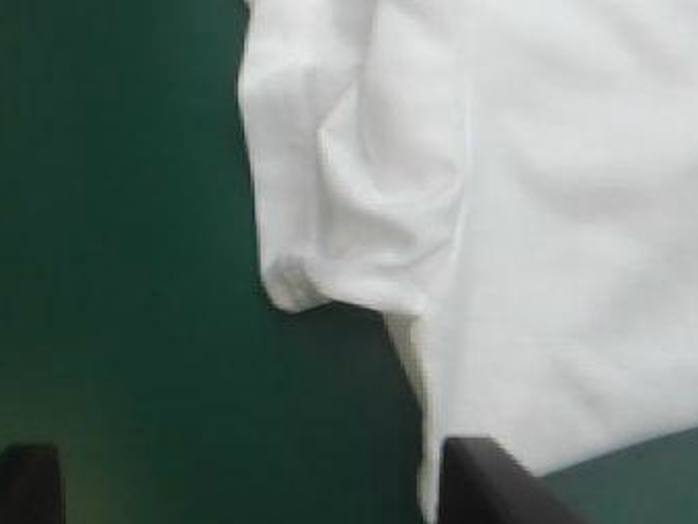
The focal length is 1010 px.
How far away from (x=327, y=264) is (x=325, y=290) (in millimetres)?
11

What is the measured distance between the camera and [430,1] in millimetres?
324

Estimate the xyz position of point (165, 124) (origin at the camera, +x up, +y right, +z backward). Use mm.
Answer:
(47, -62, -338)

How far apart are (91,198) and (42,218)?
18 mm

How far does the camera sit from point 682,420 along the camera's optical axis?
31.6 cm

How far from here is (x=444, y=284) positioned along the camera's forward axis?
0.30 meters

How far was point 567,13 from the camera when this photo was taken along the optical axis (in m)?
0.34

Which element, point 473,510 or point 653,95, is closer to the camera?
point 473,510

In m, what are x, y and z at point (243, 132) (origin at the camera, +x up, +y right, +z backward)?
(0.043, -0.035, -0.337)

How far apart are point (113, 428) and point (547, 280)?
0.476 ft

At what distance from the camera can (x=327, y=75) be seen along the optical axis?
0.33 m

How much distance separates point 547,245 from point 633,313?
32 mm

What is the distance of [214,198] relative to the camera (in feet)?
1.10

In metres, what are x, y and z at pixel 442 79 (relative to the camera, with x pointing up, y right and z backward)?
(0.056, 0.028, -0.317)

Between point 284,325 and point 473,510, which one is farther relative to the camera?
point 284,325

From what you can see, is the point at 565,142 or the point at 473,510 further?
the point at 565,142

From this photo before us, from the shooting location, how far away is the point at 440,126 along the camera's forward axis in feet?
1.02

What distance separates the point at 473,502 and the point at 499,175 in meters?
0.23

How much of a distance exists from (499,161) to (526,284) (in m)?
0.04

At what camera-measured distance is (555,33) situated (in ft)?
1.09

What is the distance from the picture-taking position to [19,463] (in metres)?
0.11
